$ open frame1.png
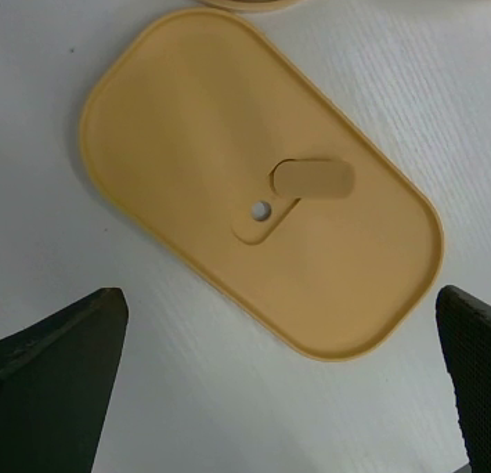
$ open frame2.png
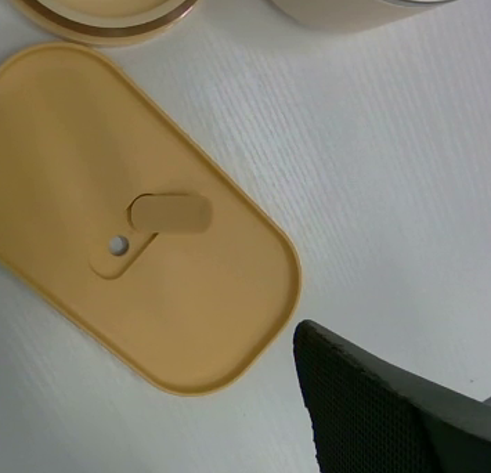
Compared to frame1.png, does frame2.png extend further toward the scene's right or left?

right

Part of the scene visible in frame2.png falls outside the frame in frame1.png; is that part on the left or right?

right

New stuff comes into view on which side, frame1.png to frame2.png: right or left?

right

